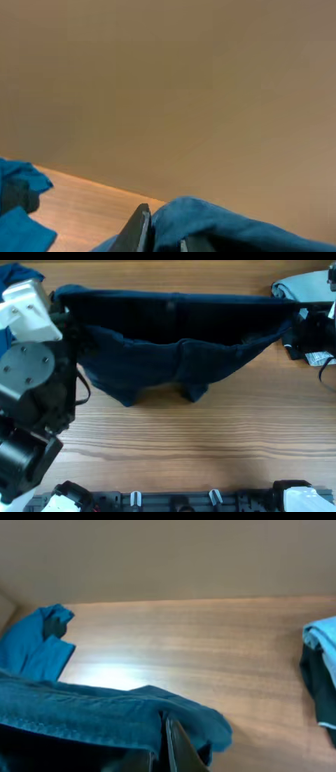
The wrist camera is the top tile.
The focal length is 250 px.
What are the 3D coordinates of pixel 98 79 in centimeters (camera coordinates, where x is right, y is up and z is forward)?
(-15.2, 10.1, 53.8)

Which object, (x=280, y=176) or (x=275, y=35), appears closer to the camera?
(x=275, y=35)

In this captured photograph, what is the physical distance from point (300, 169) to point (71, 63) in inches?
23.35

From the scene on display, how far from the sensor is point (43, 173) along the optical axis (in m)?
0.664

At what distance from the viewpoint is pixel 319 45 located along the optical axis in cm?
45.5

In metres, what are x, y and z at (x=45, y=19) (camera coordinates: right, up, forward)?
(-0.243, 0.211, 0.482)

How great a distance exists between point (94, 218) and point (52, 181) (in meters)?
0.169

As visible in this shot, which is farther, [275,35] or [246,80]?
[246,80]

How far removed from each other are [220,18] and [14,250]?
607mm

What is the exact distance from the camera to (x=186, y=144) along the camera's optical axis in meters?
0.604

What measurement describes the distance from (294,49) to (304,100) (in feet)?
0.368

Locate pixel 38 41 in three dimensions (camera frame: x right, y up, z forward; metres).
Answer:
(-0.270, 0.176, 0.506)

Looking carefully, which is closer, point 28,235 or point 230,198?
point 28,235

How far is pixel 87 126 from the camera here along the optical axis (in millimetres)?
605

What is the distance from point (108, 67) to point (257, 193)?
0.501 m

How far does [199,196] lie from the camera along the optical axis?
694mm

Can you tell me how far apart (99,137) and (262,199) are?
471 mm

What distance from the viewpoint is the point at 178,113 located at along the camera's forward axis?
1.837 ft

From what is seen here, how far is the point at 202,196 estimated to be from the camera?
0.693 meters

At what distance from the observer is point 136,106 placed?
0.562 meters

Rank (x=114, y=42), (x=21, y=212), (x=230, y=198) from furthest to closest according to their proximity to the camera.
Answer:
1. (x=230, y=198)
2. (x=21, y=212)
3. (x=114, y=42)

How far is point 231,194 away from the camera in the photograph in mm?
676

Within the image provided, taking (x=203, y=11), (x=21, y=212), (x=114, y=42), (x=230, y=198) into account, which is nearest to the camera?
(x=203, y=11)
